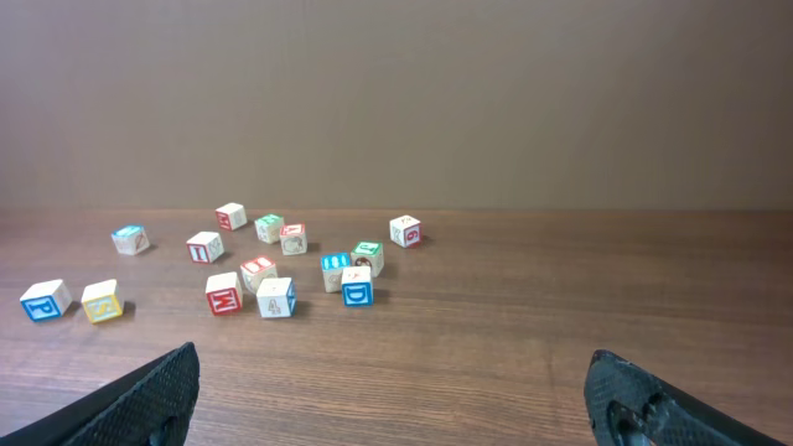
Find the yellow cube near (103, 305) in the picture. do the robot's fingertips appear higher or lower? lower
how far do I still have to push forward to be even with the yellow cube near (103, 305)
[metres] approximately 0.268 metres
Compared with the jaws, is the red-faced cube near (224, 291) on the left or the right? left
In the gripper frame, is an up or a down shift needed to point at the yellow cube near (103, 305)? down
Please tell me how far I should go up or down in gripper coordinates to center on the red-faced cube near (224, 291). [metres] 0.165 metres down
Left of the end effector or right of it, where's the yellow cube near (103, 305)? left
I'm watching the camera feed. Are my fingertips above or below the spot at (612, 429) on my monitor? above
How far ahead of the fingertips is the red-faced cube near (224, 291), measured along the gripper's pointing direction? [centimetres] approximately 27.0 centimetres
